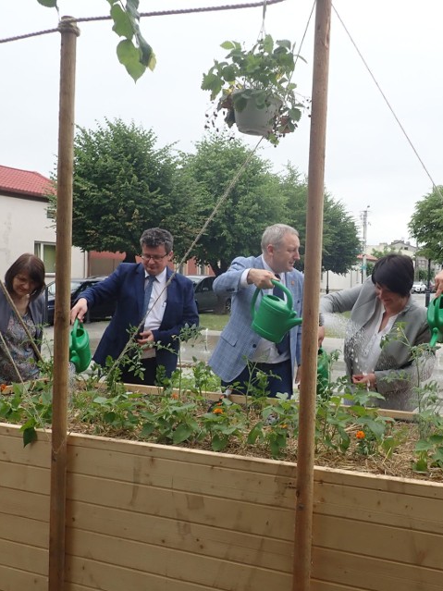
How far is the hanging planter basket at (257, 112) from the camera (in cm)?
202.9
